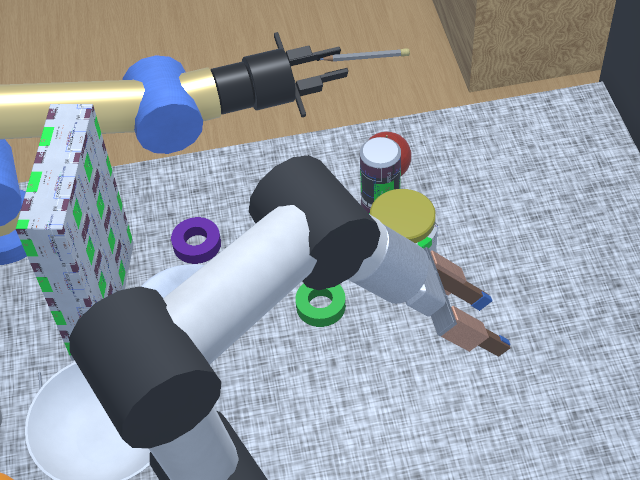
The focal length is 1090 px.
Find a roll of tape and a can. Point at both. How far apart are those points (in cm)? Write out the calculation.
Roll of tape: pixel (324, 313), depth ~ 138.4 cm
Can: pixel (379, 169), depth ~ 138.6 cm
Difference in the image plane ~ 19.6 cm
Depth difference = 138.6 - 138.4 = 0.2 cm
Straight-line distance = sqrt(difference in the image plane**2 + depth difference**2) = sqrt(19.6**2 + 0.2**2) = 19.6 cm
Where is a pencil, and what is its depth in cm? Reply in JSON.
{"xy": [367, 55], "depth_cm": 146.6}
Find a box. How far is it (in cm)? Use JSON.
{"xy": [74, 217], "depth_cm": 121.1}
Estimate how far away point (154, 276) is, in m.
1.432
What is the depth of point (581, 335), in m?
1.369
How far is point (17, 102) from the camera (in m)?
1.322
